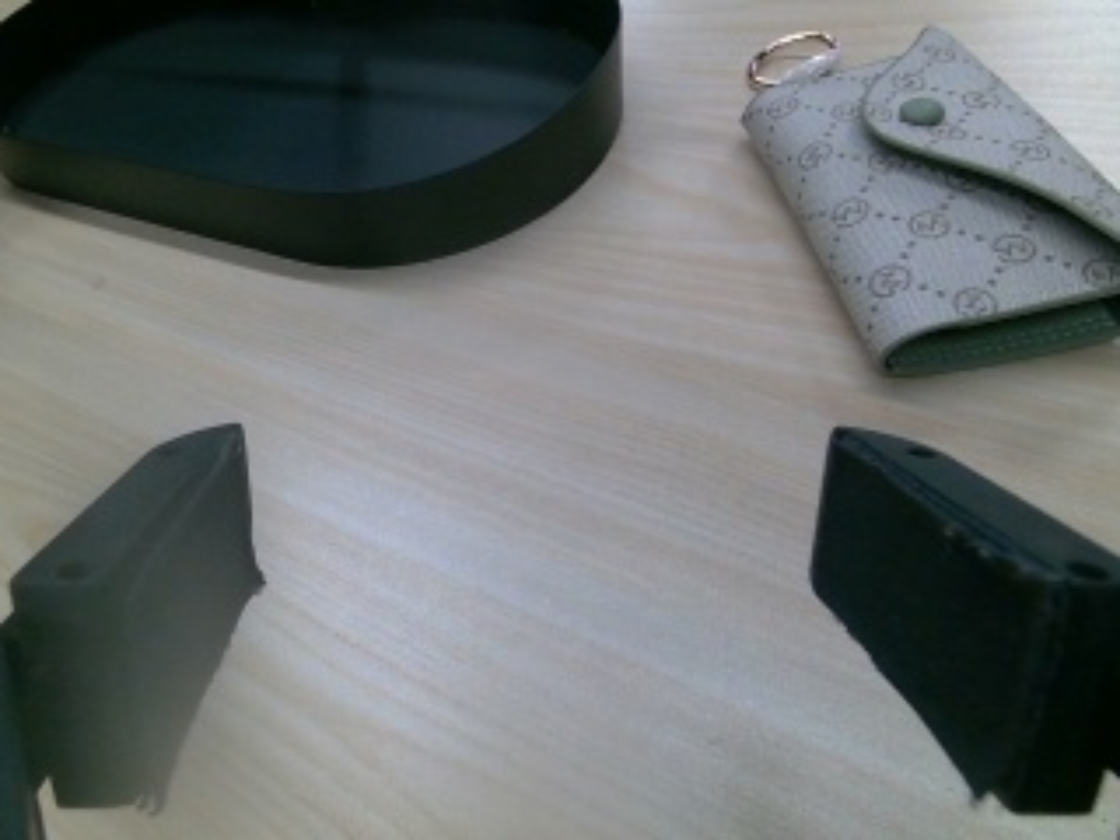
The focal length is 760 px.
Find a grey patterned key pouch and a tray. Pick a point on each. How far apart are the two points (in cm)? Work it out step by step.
Grey patterned key pouch: at (999, 264), depth ≈ 17.0 cm
Tray: at (334, 131), depth ≈ 29.0 cm
Difference across the image ≈ 18.6 cm
Depth difference = 29.0 - 17.0 = 12.0 cm
Straight-line distance = √(difference across the image² + depth difference²) = √(18.6² + 12.0²) = 22.1 cm
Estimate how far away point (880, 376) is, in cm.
18.2
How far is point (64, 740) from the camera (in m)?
0.067
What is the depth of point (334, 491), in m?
0.192
